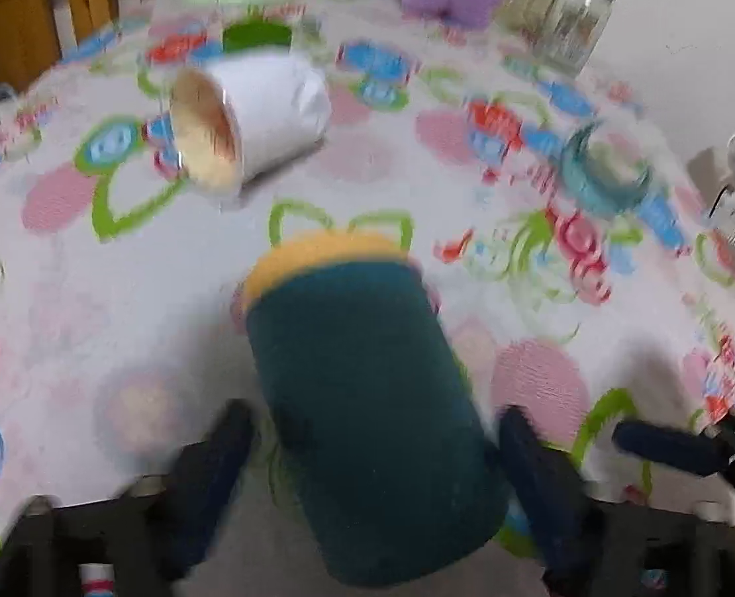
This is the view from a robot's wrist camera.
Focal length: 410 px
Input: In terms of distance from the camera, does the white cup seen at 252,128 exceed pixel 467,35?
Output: no
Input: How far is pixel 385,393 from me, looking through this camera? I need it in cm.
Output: about 10.6 cm
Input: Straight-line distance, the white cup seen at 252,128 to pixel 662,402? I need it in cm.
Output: about 26.9 cm
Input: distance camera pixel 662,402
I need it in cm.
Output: about 19.1 cm
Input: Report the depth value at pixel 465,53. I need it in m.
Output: about 0.381 m
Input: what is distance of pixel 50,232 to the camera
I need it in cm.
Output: about 17.7 cm
